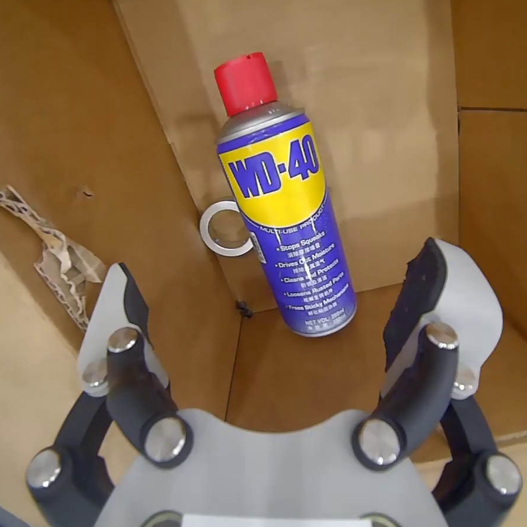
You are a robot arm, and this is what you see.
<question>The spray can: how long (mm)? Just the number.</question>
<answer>194</answer>
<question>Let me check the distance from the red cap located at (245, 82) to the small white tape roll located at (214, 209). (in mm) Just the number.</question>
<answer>100</answer>
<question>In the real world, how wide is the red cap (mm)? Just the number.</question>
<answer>30</answer>
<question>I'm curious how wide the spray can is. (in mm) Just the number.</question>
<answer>58</answer>
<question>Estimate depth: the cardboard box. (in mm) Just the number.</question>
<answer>128</answer>
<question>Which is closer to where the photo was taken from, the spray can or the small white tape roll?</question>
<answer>spray can</answer>
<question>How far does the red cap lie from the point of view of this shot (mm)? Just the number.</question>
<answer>156</answer>
